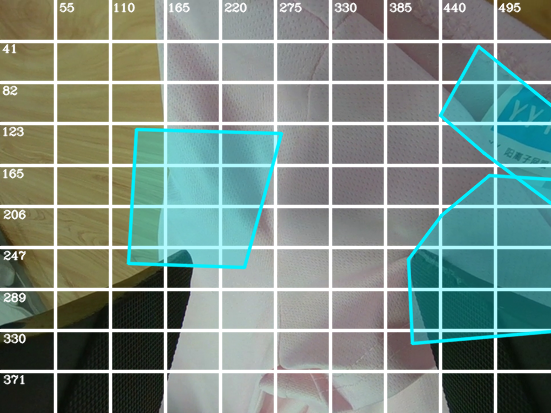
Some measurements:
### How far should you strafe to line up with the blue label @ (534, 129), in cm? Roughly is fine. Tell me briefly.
7 cm to the right or so.

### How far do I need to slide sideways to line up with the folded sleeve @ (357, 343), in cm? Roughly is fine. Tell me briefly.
Probably 2 cm to the right.

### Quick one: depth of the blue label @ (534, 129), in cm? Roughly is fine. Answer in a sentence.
It's roughly 11 cm from the lens.

